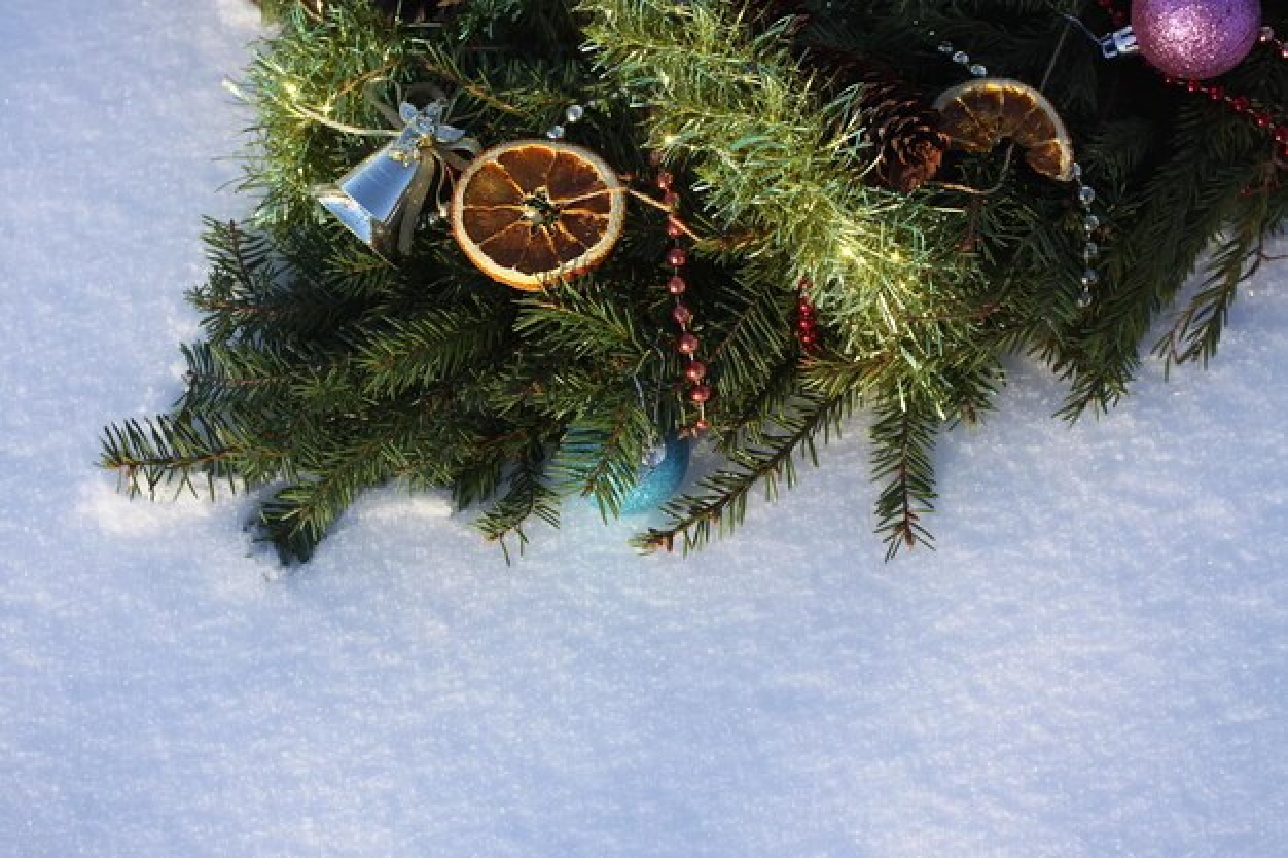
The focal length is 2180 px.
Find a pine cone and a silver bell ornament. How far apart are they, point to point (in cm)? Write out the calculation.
Pine cone: pixel (900, 134), depth ~ 83.2 cm
Silver bell ornament: pixel (400, 180), depth ~ 86.1 cm
Gap across the image ~ 19.4 cm
Depth gap = 86.1 - 83.2 = 2.9 cm
Straight-line distance = sqrt(gap across the image**2 + depth gap**2) = sqrt(19.4**2 + 2.9**2) = 19.6 cm
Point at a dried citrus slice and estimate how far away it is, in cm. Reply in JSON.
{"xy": [538, 212], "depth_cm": 85.1}
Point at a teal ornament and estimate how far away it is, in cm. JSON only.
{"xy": [659, 476], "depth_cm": 90.6}
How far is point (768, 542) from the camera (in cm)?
91.8
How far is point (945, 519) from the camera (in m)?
0.916
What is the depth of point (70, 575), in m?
0.926
